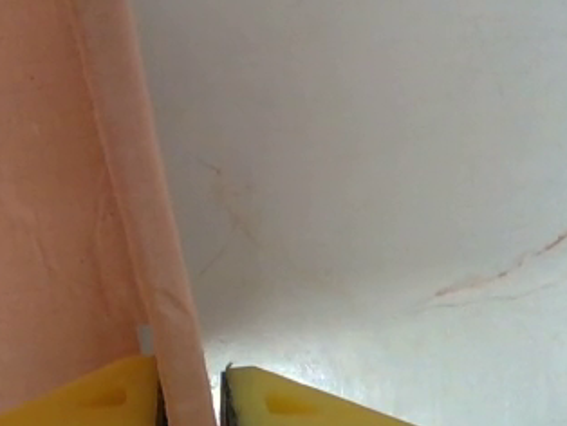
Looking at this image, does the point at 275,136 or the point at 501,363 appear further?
the point at 501,363

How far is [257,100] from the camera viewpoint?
114 millimetres

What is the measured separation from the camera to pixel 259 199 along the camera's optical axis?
118 mm

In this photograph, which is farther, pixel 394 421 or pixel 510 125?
pixel 510 125

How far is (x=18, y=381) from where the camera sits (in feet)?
0.356

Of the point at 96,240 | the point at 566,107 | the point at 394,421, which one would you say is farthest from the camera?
the point at 566,107

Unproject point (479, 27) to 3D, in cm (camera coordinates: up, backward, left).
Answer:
(3.1, -12.0, -3.2)

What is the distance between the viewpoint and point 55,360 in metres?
0.109

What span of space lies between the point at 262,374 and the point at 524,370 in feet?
0.224

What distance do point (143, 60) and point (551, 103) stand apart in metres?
0.070

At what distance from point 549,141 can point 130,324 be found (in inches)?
3.05

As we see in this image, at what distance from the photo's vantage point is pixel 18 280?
0.344ft

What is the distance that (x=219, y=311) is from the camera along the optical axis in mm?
121

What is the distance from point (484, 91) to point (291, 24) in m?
0.035

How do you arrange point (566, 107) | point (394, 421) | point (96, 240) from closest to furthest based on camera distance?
point (394, 421)
point (96, 240)
point (566, 107)

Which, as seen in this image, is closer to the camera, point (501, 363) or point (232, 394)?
point (232, 394)

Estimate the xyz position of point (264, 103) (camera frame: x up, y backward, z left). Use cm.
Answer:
(1.8, -11.4, 0.3)

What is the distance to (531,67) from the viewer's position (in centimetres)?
12.4

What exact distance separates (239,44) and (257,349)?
52 mm

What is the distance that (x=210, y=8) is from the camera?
0.108 m

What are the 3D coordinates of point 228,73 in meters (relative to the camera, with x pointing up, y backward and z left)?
(0.022, -0.112, 0.009)

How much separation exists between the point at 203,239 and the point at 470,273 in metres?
0.048

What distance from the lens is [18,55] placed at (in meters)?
0.098
